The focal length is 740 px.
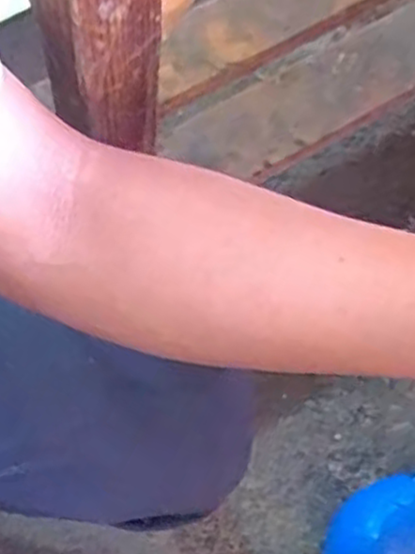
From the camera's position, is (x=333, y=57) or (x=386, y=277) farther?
(x=333, y=57)

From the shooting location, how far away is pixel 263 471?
0.725 metres

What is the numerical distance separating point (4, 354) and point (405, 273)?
9.63 inches

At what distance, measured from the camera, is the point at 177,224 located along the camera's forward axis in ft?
0.945

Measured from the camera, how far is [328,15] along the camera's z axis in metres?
0.748

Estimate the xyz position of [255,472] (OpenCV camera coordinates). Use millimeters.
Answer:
(48, 194, 723)

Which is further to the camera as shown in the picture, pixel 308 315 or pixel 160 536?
pixel 160 536

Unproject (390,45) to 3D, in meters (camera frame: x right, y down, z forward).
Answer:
(0.168, -0.211, 0.728)

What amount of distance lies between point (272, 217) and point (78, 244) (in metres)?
0.076

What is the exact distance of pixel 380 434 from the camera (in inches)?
29.20

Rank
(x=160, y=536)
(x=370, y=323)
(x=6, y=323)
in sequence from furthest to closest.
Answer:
(x=160, y=536) > (x=6, y=323) > (x=370, y=323)

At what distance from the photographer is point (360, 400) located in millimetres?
753

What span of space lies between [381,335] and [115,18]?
154 mm

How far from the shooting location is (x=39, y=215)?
0.288 meters

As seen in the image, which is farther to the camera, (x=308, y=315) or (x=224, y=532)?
(x=224, y=532)

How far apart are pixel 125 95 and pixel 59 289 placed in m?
0.096

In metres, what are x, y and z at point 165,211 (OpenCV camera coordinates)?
(-0.016, -0.025, 0.291)

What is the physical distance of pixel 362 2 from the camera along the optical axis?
2.435ft

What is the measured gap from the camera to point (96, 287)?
29.3cm

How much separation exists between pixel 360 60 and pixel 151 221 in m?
0.493

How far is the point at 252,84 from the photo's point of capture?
0.704 m

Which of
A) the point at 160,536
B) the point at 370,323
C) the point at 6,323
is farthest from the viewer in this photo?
the point at 160,536

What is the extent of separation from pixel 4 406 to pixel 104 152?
0.180 metres
